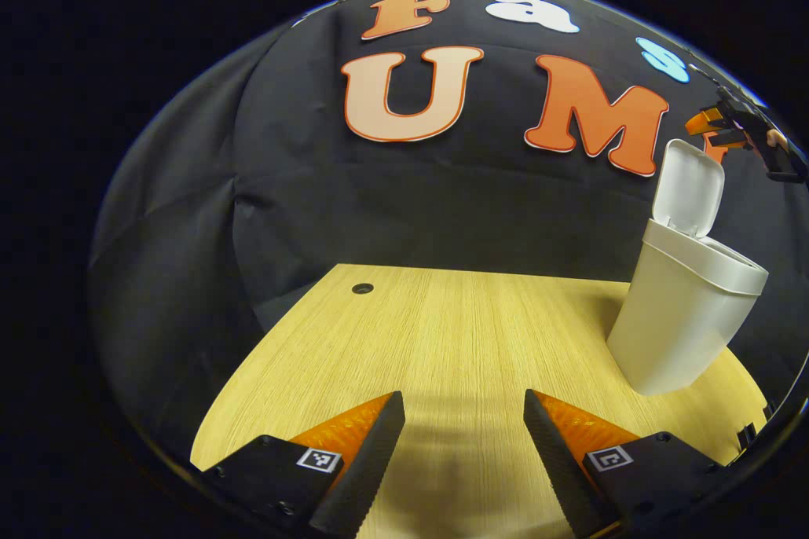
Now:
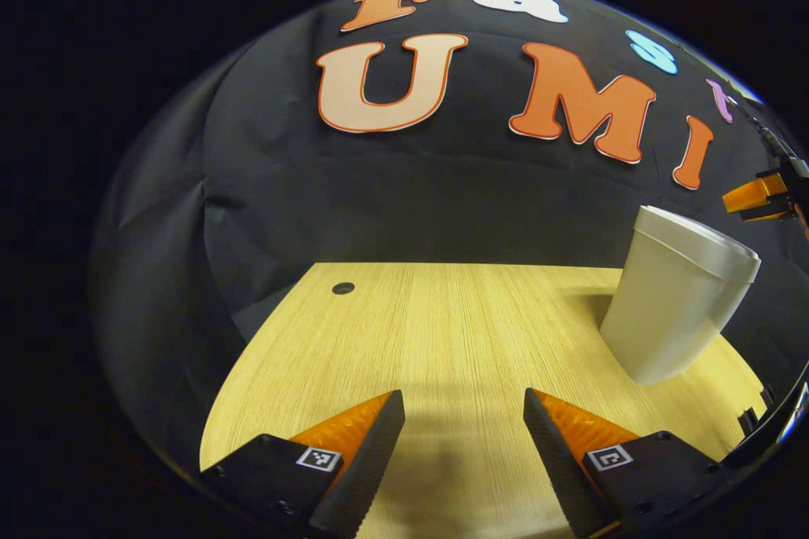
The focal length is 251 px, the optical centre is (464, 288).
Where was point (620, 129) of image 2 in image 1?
[634, 141]
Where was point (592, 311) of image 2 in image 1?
[600, 323]
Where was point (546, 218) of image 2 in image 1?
[560, 229]
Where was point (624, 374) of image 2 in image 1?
[627, 384]
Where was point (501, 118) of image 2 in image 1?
[517, 130]
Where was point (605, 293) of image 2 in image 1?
[614, 305]
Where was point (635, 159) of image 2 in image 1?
[649, 172]
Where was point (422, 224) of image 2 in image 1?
[441, 231]
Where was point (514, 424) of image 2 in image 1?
[515, 425]
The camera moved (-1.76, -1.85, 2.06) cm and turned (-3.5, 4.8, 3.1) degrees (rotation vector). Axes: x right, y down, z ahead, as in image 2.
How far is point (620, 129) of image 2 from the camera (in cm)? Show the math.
Match in image 1: (634, 141)
Lens distortion: too large to triangulate
Estimated depth ≈ 38.6 cm
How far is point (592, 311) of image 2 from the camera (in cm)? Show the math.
Match in image 1: (600, 323)
Lens distortion: too large to triangulate
Estimated depth ≈ 52.5 cm
